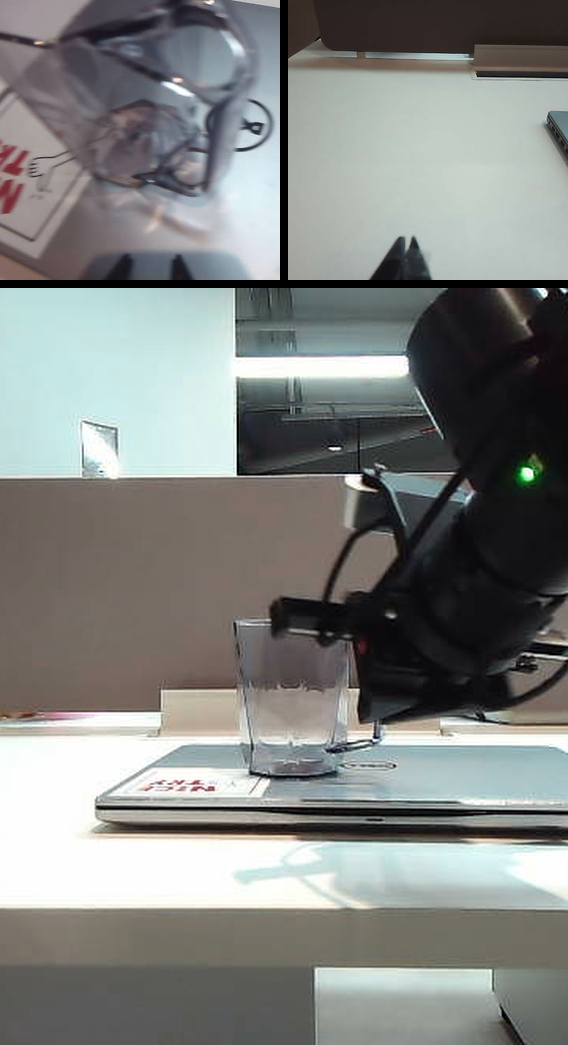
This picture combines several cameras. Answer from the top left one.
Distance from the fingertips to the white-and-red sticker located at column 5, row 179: 12.5 cm.
